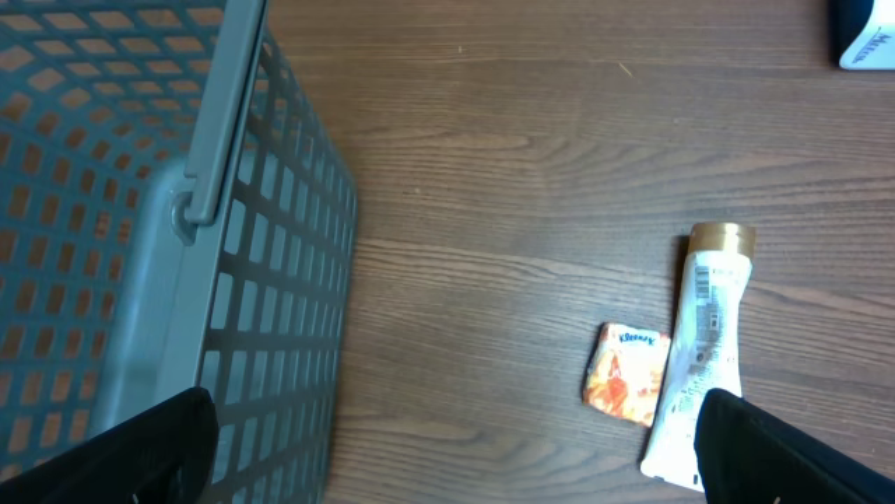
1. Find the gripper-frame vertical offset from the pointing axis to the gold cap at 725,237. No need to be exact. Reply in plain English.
The up/down offset of the gold cap at 725,237 from the tool axis, in the gripper's frame, is 7 cm down.
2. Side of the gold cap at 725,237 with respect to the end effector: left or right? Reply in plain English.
Measured against the claw, the gold cap at 725,237 lies right.
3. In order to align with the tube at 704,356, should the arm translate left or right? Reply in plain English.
Relative to my fingers, the tube at 704,356 is on my right.
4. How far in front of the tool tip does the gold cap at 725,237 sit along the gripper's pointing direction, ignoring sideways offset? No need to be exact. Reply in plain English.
Along the gripper's pointing direction, the gold cap at 725,237 lies ahead of the fingertips by 26 cm.
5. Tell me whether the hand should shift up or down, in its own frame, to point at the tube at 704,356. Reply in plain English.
For pointing at the tube at 704,356, the required vertical shift in the gripper's frame is down.
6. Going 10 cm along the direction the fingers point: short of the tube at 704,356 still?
Yep.
